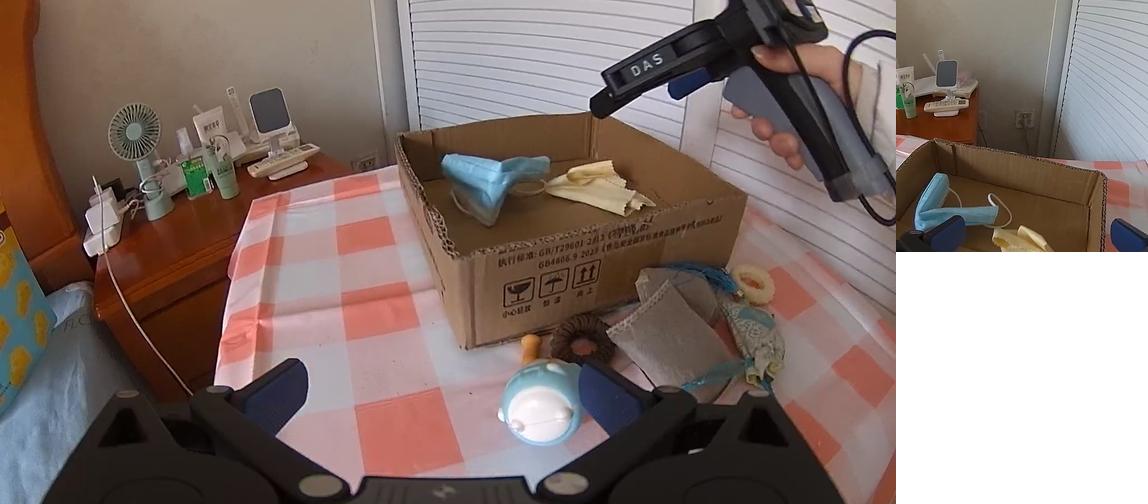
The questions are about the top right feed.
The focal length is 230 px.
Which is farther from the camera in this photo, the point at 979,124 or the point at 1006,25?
the point at 979,124

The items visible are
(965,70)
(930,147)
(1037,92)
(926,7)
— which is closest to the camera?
(930,147)

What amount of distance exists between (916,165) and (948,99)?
0.445 m

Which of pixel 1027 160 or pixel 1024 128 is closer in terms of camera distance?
pixel 1027 160

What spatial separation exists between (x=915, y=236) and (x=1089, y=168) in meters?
0.365

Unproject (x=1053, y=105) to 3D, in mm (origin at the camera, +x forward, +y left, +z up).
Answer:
(985, -132, 88)

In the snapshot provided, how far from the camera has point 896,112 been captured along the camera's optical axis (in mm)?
670

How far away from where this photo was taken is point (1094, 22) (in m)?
0.631

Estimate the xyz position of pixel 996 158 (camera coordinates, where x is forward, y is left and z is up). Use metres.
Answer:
(0.308, 0.034, -0.043)

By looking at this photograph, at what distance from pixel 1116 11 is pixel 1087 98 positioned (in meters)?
0.289

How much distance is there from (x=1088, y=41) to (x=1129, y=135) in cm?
35.5

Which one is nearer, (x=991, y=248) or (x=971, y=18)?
(x=991, y=248)

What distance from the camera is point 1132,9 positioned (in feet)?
1.435

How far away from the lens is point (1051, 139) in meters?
1.069

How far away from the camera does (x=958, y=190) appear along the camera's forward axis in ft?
1.040

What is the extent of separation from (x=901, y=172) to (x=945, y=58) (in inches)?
26.30

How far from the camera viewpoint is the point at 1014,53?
2.859 ft

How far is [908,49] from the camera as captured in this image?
0.785 meters

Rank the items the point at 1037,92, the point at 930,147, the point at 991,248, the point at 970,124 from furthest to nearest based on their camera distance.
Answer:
the point at 1037,92 > the point at 970,124 > the point at 930,147 > the point at 991,248

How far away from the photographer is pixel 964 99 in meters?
0.689

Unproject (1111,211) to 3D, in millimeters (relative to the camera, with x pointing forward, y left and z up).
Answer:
(300, -128, -120)

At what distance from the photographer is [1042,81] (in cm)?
95.0

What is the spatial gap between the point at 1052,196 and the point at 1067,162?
0.367ft
